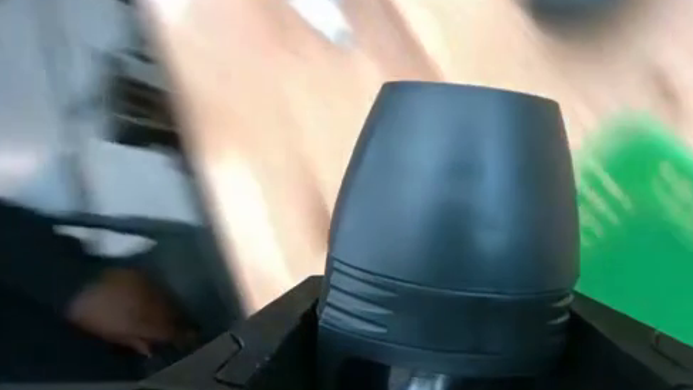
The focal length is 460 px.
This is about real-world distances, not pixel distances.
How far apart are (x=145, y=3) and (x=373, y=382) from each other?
49.4cm

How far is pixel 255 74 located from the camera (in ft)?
1.14

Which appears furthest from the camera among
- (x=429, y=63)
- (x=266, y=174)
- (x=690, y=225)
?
(x=266, y=174)

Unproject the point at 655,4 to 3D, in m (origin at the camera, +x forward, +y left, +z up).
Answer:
(0.186, -0.128, 0.079)

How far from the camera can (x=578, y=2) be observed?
206mm

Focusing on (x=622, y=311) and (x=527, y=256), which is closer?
(x=527, y=256)

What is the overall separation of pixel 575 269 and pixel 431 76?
0.19m

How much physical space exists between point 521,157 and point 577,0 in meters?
0.17

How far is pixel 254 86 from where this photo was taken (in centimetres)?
34.8

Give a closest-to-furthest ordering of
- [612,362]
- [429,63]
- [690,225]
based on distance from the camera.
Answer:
[612,362] < [690,225] < [429,63]

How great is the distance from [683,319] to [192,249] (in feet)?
1.07

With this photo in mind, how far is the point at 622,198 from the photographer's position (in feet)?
0.60

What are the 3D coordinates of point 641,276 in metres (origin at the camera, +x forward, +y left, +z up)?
(0.177, -0.119, -0.033)

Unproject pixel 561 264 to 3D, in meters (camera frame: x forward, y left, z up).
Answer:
(0.074, -0.036, -0.012)

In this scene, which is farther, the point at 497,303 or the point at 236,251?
the point at 236,251

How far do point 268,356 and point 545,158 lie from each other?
5.4 centimetres

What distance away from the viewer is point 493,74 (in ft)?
0.75

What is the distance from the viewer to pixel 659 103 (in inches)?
7.10

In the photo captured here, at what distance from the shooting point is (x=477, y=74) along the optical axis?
0.23m

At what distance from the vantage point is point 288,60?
1.074ft

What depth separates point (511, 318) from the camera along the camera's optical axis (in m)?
0.07

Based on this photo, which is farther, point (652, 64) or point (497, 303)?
point (652, 64)

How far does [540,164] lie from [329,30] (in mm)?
256
